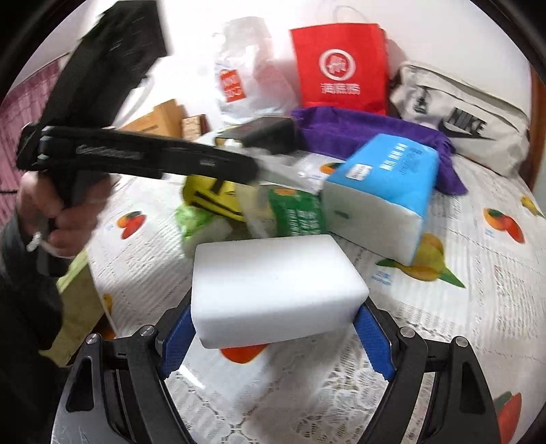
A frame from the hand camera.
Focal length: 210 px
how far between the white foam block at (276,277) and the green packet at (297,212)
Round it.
Approx. 4 inches
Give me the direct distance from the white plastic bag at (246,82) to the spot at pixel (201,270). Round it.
Approx. 21 inches
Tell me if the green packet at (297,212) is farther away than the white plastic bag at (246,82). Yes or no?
No
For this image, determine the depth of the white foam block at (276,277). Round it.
Approx. 4 inches
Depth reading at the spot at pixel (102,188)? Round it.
Approx. 5 inches
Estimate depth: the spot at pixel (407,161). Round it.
Approx. 7 inches
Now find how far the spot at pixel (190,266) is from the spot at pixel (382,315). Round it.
Approx. 7 inches
